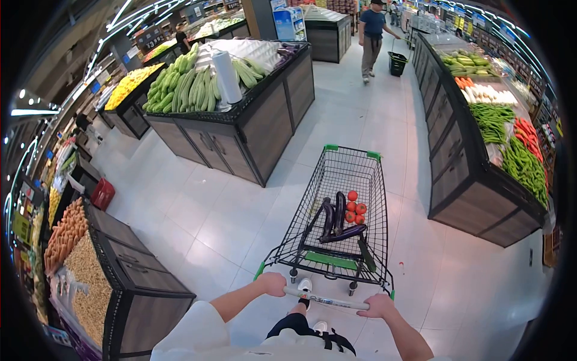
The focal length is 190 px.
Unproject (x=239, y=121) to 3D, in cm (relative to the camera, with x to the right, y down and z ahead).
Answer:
(-30.6, -41.5, 116.5)

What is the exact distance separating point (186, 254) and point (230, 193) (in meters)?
0.790

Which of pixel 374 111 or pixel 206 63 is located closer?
pixel 206 63

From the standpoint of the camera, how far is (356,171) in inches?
44.70

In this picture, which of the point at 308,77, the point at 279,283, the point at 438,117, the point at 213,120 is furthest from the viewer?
the point at 308,77

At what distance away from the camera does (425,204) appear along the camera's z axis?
1416mm

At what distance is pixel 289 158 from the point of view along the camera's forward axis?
1.897m

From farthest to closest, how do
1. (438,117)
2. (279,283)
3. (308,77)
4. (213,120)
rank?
1. (308,77)
2. (438,117)
3. (213,120)
4. (279,283)

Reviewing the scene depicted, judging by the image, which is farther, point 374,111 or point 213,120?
point 374,111

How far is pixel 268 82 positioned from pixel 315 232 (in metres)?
1.174

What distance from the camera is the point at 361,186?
46.48 inches

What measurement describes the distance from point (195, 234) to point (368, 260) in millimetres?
1564

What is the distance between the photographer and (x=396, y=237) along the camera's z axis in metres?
1.333

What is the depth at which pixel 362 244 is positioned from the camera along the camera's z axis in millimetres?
1018

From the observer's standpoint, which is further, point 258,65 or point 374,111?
point 374,111

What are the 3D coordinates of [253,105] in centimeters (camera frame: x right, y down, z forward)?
(-22.8, -57.3, 125.4)

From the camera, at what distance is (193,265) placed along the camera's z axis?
1512mm

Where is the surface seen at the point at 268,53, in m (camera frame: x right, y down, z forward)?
(-0.154, -1.237, 1.440)

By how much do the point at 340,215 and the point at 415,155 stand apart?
4.475 feet

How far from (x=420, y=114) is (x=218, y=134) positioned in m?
2.507

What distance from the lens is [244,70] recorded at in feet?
3.980

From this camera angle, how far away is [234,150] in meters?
1.409

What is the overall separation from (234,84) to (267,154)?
0.836 m
